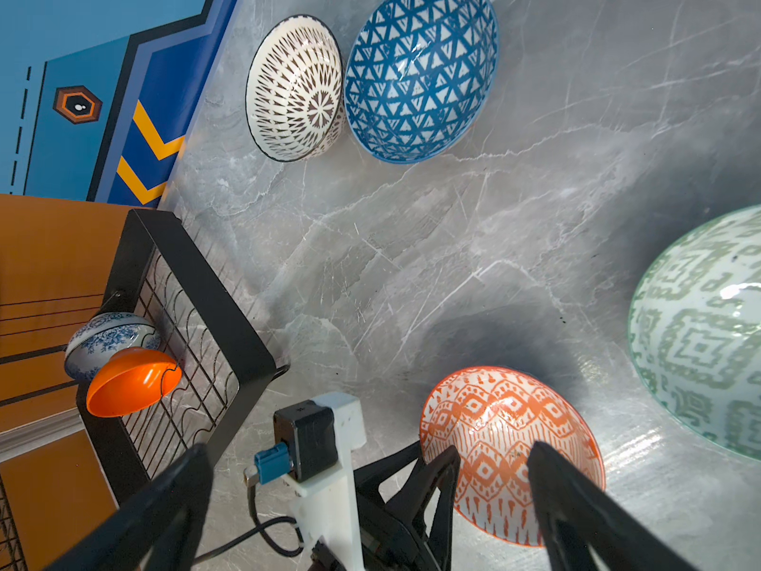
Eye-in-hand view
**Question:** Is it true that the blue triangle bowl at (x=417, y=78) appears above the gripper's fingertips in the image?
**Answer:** yes

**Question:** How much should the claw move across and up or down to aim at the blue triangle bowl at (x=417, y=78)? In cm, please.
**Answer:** 4.5 cm right / 10.6 cm up

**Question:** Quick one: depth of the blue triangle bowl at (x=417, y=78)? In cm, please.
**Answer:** 27.3 cm

